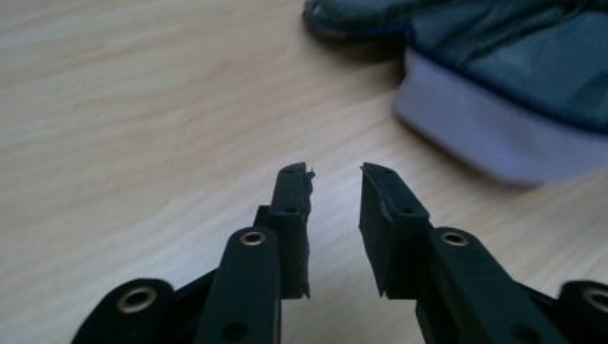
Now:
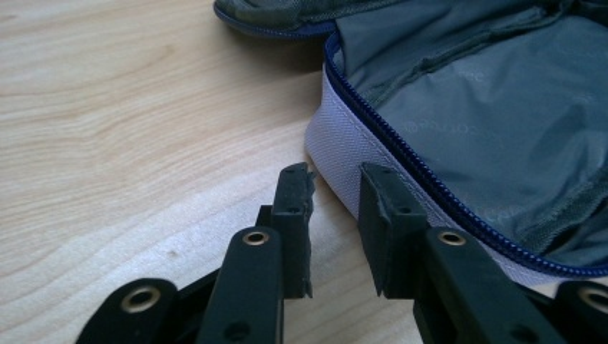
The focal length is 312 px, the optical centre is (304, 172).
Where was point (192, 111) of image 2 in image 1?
[253, 107]
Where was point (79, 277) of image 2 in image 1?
[179, 229]
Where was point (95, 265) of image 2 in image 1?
[190, 220]
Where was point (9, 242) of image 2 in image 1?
[124, 205]
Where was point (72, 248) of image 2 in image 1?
[171, 208]
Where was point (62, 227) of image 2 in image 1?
[161, 193]
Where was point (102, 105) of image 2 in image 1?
[181, 105]
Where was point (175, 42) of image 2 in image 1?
[234, 56]
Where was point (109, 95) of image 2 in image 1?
[186, 98]
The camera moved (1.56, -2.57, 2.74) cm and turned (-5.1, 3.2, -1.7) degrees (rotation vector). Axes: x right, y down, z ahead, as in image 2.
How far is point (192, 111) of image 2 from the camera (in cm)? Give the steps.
Same point in image 1: (253, 107)
Lens distortion: small
Corrected for the turn = (253, 107) rotated by (5.1, -3.2, 1.7) degrees = (236, 75)
Disparity in x = 236 - 192 = 44 px
Pixels from centre = 236 - 304 = -68 px
Depth = (focal length * move right - pixels from centre * move ahead) / disparity = (312 * 1.56 - (-68) * 2.74) / 44 = (486.72 - (-186.32)) / 44 = 673.04 / 44 = 15.3 cm
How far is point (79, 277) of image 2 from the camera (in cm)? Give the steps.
Same point in image 1: (179, 229)
Lens distortion: small
Corrected for the turn = (179, 229) rotated by (5.1, -3.2, 1.7) degrees = (159, 198)
Disparity in x = 159 - 79 = 80 px
Pixels from centre = 159 - 304 = -145 px
Depth = (focal length * move right - pixels from centre * move ahead) / disparity = (312 * 1.56 - (-145) * 2.74) / 80 = (486.72 - (-397.3)) / 80 = 884.02 / 80 = 11.1 cm
